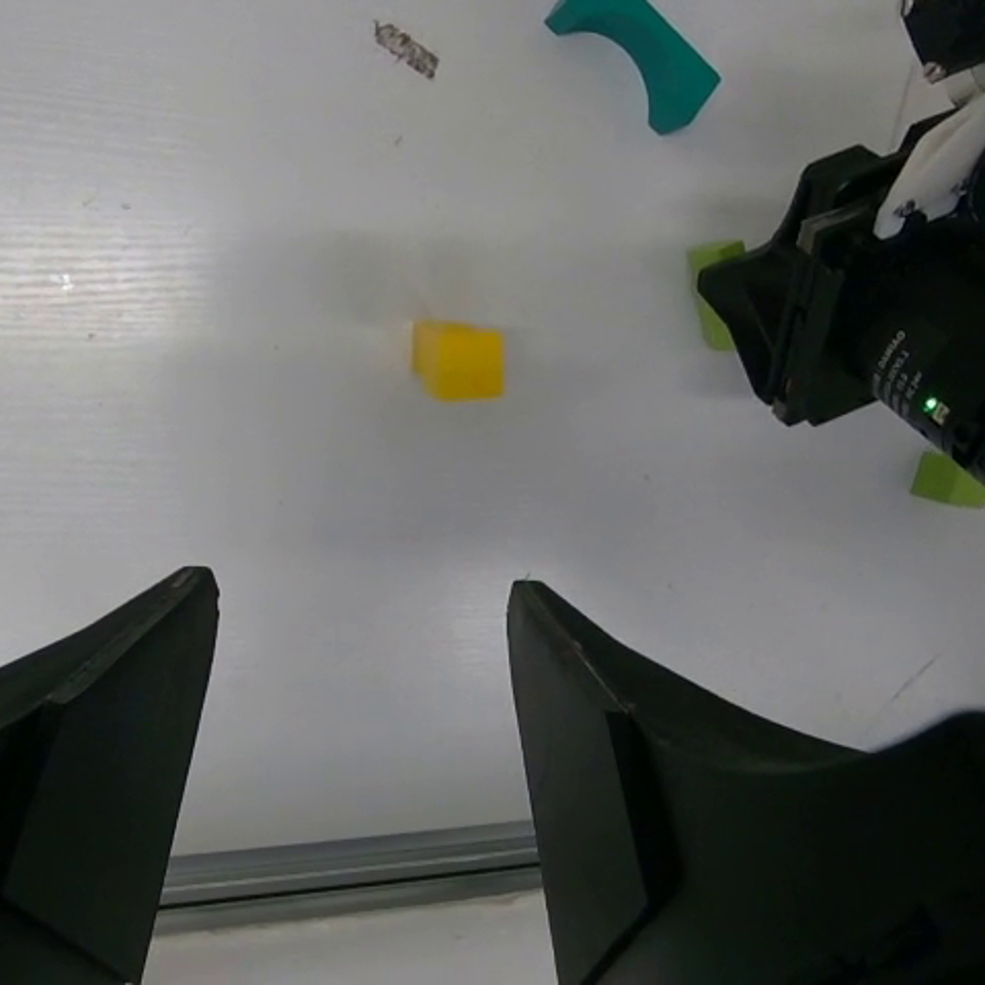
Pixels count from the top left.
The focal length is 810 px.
**Question:** If the lime-green cube near column 938, row 481 were nudged slightly leftward in the image, would it get farther sideways from the narrow yellow block near column 456, row 358?
A: yes
B: no
**Answer:** B

**Question:** If this photo were mirrored horizontally, would the narrow yellow block near column 456, row 358 appear to the left or right of the lime-green cube near column 938, row 481?
A: left
B: right
**Answer:** B

